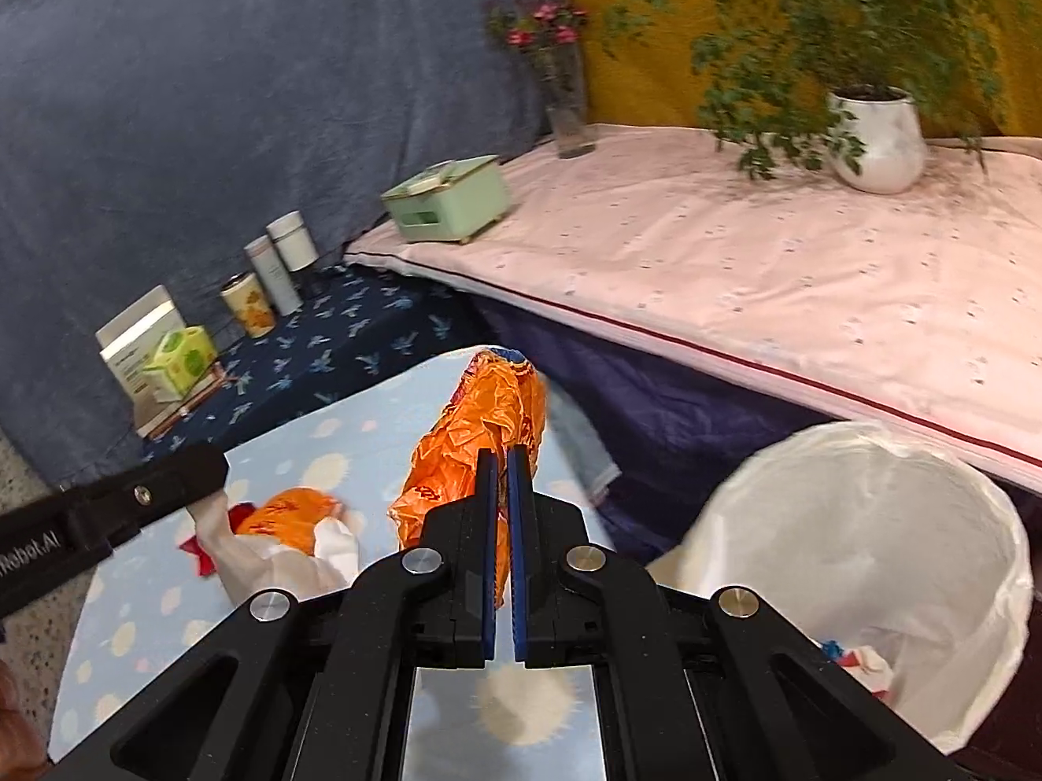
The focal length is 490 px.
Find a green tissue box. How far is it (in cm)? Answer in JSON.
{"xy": [450, 200], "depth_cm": 76.2}
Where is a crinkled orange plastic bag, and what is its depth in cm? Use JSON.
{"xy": [493, 410], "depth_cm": 14.4}
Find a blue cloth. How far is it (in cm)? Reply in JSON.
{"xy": [257, 40], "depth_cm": 83.0}
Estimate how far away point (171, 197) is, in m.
0.845
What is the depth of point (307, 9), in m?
0.858
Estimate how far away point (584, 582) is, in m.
0.074
